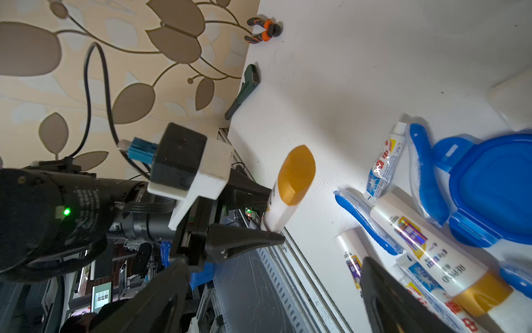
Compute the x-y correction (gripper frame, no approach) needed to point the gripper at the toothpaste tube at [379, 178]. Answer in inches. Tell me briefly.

Move 5.5 in right and 1.5 in down.

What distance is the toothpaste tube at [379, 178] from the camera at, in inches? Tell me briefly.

Depth: 9.6 in.

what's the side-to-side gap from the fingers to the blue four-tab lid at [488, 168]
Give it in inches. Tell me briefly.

From here, 7.7 in right.

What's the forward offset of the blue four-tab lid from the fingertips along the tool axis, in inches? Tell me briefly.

Roughly 3.5 in.

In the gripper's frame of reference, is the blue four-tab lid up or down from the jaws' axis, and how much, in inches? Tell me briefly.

Target offset 0.3 in up.

